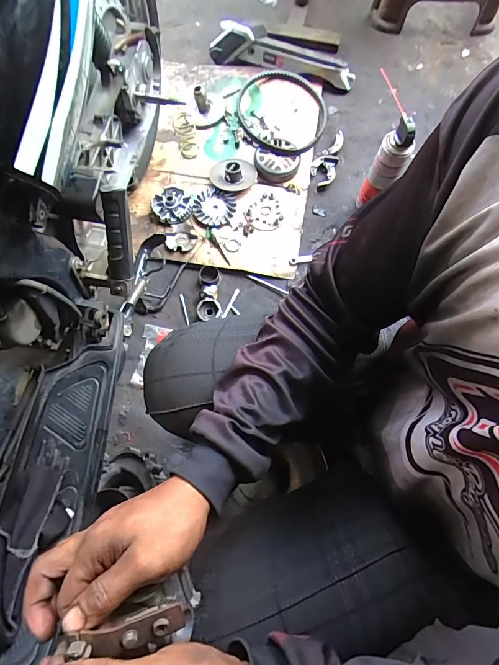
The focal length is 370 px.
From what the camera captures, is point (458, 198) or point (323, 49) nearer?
point (458, 198)

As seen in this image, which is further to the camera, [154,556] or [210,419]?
[210,419]

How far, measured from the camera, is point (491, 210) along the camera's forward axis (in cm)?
21.6

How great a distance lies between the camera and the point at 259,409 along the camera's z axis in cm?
33.9

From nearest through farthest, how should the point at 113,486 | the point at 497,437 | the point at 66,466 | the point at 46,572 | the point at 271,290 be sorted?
the point at 497,437, the point at 46,572, the point at 66,466, the point at 113,486, the point at 271,290

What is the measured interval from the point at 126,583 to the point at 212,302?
0.636m

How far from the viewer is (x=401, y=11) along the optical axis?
1.048 meters

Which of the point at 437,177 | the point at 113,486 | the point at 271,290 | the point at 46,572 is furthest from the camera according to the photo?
the point at 271,290

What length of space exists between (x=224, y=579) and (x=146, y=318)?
0.612 m

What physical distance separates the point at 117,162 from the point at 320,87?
2.057 ft

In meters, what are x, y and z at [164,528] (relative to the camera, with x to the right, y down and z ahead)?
(-0.062, 0.142, 0.270)

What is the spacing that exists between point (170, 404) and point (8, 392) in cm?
25.7

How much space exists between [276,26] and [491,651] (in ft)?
4.963

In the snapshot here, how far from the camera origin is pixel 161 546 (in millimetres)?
262

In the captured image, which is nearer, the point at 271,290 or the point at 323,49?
the point at 271,290

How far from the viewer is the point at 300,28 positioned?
41.27 inches

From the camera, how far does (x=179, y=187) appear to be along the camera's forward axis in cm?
95.6

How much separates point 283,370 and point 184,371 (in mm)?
118

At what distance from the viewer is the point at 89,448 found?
530 millimetres

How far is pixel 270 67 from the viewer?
1.007m

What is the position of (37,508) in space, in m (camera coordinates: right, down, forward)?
(-0.267, 0.221, 0.470)

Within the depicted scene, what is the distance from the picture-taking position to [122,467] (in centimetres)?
69.3

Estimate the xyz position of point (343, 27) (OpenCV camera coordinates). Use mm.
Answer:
(265, -859, 1053)
